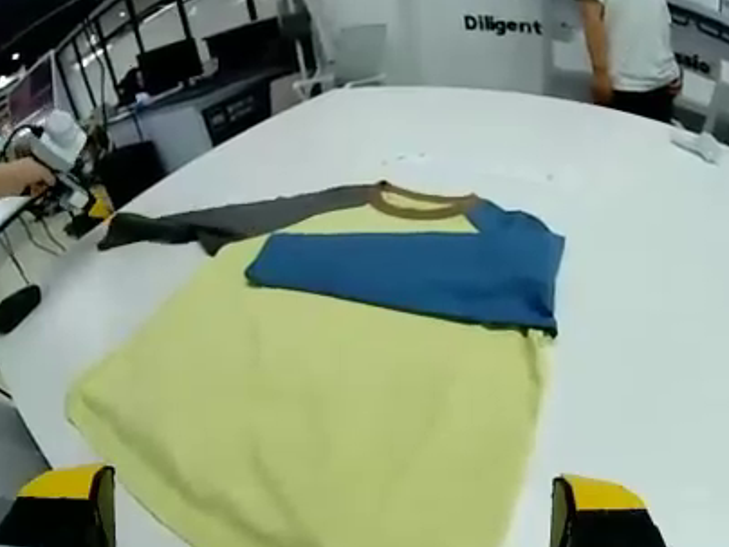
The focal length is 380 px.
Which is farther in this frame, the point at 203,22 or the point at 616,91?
the point at 203,22

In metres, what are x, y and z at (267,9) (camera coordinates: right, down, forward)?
(-0.848, -2.577, 2.962)

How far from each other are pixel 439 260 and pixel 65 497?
1.064 feet

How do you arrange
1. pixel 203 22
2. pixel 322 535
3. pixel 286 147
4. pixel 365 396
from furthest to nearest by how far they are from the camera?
1. pixel 203 22
2. pixel 286 147
3. pixel 365 396
4. pixel 322 535

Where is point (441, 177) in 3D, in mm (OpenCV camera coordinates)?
(106, -130, 502)

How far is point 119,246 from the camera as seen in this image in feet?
1.610

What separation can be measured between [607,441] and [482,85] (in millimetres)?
2675

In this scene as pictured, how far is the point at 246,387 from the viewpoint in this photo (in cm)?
26.1

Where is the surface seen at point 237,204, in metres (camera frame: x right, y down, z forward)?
(-0.179, -0.100, 0.517)

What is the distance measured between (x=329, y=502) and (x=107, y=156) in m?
2.922

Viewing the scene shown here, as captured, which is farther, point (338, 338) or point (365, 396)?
point (338, 338)

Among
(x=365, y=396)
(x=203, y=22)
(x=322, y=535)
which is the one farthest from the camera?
(x=203, y=22)

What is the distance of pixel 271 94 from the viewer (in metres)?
2.311

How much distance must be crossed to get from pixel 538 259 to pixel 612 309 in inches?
3.25

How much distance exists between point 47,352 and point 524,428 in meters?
0.476

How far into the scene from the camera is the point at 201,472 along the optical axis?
0.206m

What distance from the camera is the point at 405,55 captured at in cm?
227.9

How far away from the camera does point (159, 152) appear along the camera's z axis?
2.225 m

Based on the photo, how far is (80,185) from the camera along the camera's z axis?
0.444 metres

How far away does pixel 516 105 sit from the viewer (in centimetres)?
79.9

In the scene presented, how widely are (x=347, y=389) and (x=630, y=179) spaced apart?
0.526 metres

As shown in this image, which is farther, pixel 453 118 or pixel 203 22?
pixel 203 22

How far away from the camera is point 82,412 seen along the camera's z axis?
0.248 metres
